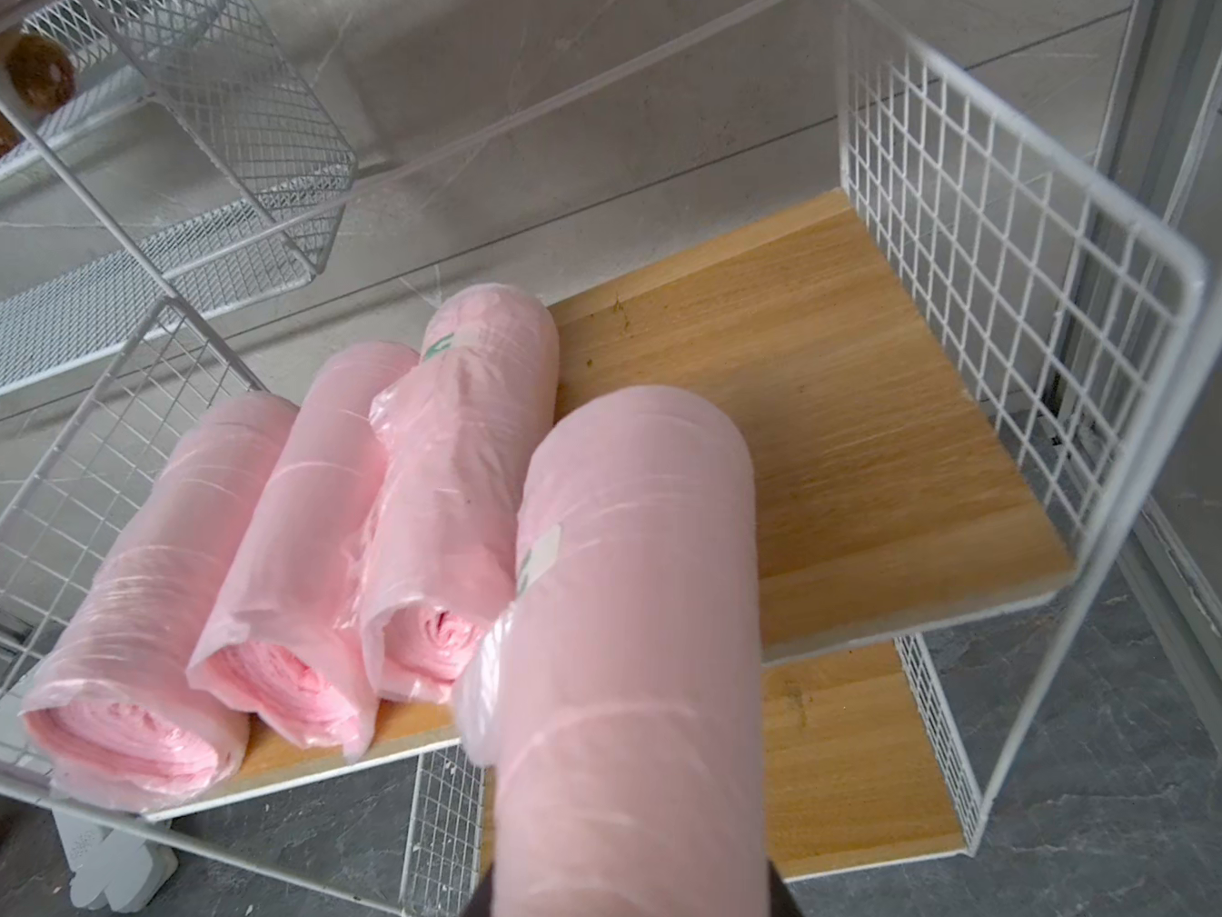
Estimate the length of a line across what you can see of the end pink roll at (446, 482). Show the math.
True span ~ 13.4 cm
Endpoints: (398, 699), (491, 285)
Span in pixels = sqrt((491 - 398)**2 + (699 - 285)**2) = 424 px
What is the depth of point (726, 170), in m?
0.375
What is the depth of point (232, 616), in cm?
14.8
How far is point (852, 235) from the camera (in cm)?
23.9
